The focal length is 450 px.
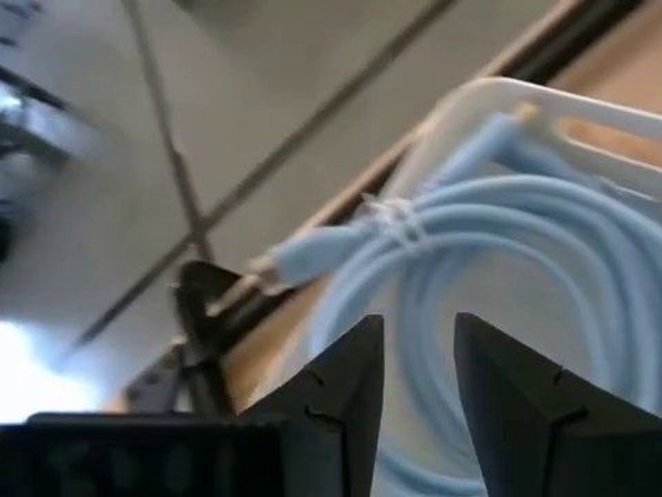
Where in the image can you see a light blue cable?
(566,210)

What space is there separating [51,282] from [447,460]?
2638mm

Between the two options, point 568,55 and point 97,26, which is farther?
point 97,26

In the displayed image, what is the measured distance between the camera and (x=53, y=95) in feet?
9.89

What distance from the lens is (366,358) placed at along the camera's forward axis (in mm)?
80

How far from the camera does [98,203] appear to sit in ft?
7.78

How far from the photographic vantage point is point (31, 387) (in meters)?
2.19

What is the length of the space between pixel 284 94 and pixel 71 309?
142.6cm

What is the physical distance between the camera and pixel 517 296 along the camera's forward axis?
206 millimetres

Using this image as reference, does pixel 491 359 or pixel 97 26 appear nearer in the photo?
pixel 491 359

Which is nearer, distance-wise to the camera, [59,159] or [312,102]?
[312,102]

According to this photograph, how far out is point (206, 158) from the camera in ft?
6.48

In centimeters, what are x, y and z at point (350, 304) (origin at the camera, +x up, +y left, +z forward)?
(-2.4, -0.9, 19.0)

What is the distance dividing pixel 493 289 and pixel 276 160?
156.8 cm

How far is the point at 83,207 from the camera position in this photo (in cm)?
244.9

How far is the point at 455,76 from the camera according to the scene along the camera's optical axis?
1.38 metres

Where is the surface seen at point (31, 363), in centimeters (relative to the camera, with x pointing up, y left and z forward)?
(-55.2, 142.7, 226.0)

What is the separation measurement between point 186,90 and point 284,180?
95.2 cm
